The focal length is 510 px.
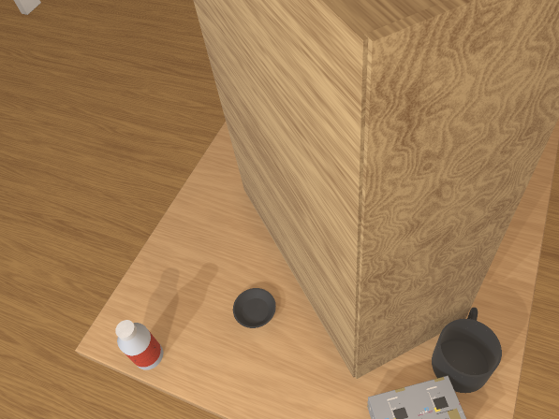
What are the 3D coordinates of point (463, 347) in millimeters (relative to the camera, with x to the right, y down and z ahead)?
(306, 229, 838)

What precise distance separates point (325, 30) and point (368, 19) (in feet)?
0.135

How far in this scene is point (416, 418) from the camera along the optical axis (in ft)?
2.409

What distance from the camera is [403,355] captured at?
2.771 ft

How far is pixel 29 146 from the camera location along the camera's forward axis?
2.576 meters

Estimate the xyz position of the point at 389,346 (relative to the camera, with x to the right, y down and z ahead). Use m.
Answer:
(0.171, 0.212, 0.781)

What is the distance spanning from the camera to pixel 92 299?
201.4 cm

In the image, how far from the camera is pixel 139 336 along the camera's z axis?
0.810m

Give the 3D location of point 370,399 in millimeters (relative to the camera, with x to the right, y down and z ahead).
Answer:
(136, 285, 756)

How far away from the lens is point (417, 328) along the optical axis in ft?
2.551

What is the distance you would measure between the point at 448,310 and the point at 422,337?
7.3 cm

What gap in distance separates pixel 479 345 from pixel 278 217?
391 mm

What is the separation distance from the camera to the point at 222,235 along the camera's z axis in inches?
40.43

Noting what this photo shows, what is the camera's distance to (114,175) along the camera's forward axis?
2395mm

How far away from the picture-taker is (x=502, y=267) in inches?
36.18

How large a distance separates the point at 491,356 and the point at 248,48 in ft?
1.975

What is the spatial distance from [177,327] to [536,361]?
1333 millimetres
